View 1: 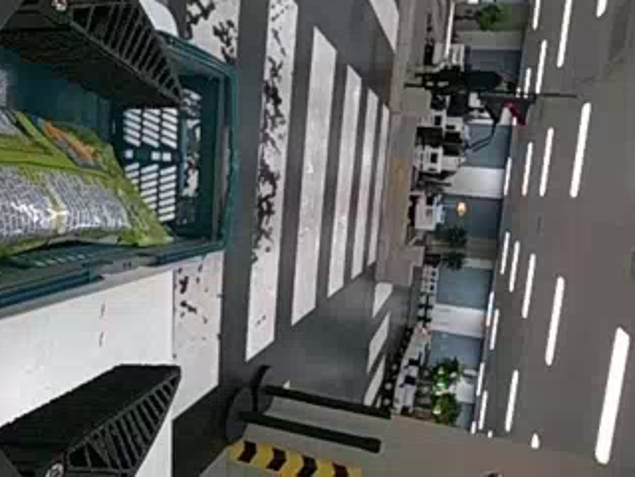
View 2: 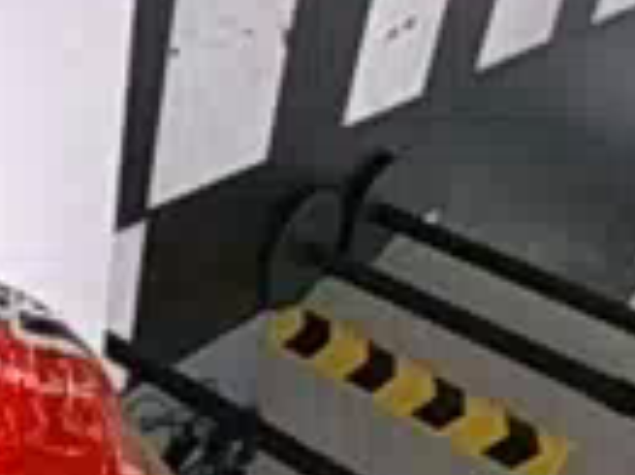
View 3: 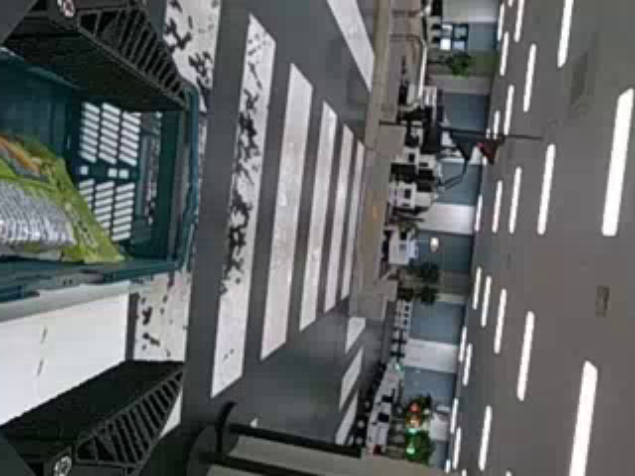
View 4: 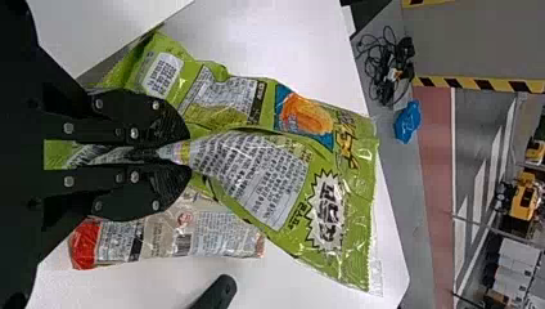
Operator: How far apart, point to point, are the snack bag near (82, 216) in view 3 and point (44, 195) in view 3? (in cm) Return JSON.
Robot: {"result_cm": 5}
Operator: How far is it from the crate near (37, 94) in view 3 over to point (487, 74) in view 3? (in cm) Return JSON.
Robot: {"result_cm": 1472}
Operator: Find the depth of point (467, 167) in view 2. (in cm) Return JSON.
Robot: {"result_cm": 349}
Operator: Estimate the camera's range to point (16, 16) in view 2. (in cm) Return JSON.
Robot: {"result_cm": 51}
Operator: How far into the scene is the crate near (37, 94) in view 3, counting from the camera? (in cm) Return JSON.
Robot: {"result_cm": 47}
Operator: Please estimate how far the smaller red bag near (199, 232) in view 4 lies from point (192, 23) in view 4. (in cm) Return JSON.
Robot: {"result_cm": 22}
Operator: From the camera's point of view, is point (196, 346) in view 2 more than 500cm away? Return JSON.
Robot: {"result": false}
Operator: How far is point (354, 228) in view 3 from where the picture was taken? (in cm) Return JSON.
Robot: {"result_cm": 635}
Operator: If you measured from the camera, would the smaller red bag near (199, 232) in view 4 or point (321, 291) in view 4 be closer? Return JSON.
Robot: {"result": "smaller red bag near (199, 232) in view 4"}
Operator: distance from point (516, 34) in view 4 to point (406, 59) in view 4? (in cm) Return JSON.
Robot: {"result_cm": 60}
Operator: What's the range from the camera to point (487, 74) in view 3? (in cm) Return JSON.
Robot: {"result_cm": 1311}
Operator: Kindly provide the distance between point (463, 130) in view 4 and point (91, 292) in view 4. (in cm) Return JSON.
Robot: {"result_cm": 428}
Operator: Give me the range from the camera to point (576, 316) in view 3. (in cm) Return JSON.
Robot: {"result_cm": 412}
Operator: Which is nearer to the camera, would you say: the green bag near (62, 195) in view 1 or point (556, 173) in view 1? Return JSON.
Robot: {"result": "green bag near (62, 195) in view 1"}
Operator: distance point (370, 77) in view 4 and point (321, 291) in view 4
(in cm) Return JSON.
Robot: {"result_cm": 155}
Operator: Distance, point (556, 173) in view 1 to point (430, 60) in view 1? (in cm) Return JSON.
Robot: {"result_cm": 292}
